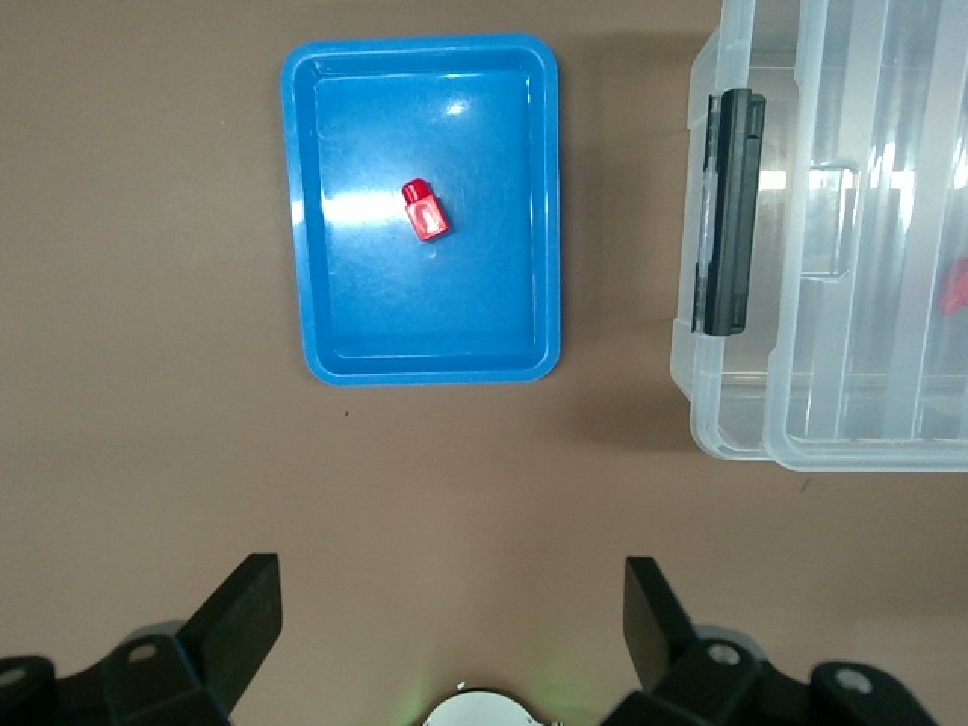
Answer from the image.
the blue tray depth value (cm): 58.3
width of the blue tray (cm): 26.1
